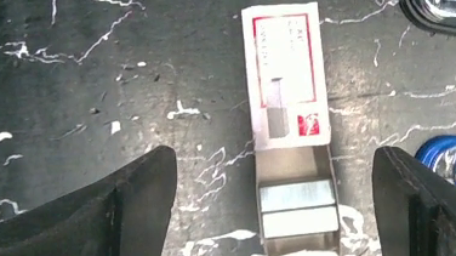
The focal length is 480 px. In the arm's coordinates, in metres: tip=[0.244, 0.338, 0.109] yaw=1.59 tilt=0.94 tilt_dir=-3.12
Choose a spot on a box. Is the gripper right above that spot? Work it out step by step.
Box: at (281, 35)
Spot straight below the gripper: (277, 146)
Offset right in the image: about 0.002 m
Offset up in the image: about 0.052 m
Image right, in the arm's axes = (cos(yaw), sin(yaw)) = (cos(1.59), sin(1.59)) = (-0.019, 1.000)
Image up, in the arm's axes = (-sin(yaw), cos(yaw)) = (-1.000, -0.019)
Move = offset right * image right + offset up * image up = 0.002 * (-0.019, 1.000) + 0.052 * (-1.000, -0.019) = (-0.052, 0.001) m
Goal = tip + move = (0.244, 0.338) + (-0.052, 0.001) = (0.192, 0.339) m
Length of the move = sqrt((-0.052)^2 + 0.001^2) = 0.052 m
Lined up (within 0.02 m)? 0.052 >= 0.02, so no
